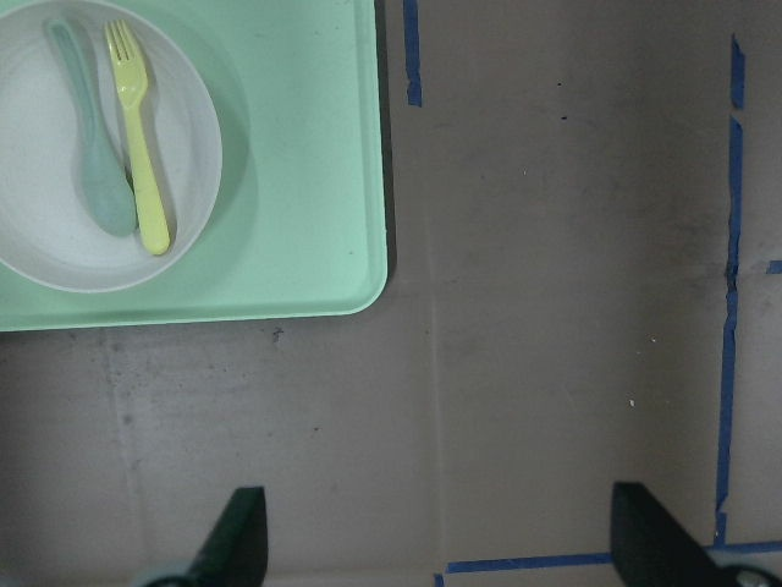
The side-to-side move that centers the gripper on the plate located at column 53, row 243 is 10.5 inches to the left.
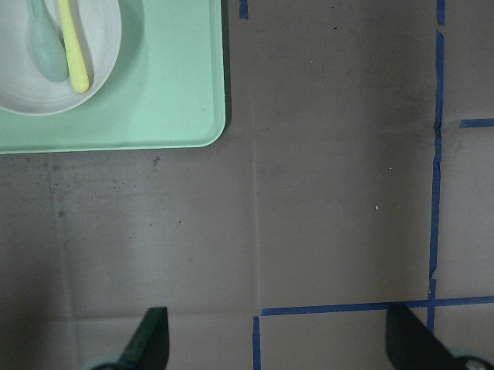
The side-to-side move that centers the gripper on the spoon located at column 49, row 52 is 9.8 inches to the left.
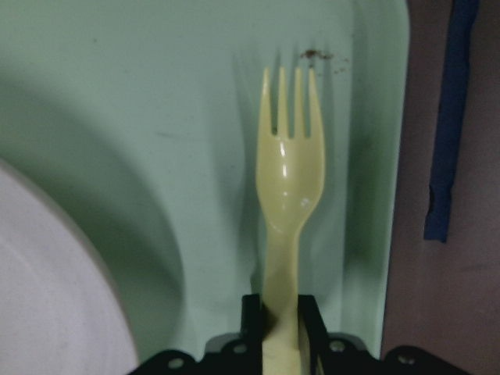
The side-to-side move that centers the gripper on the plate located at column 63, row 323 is 3.7 inches to the left.
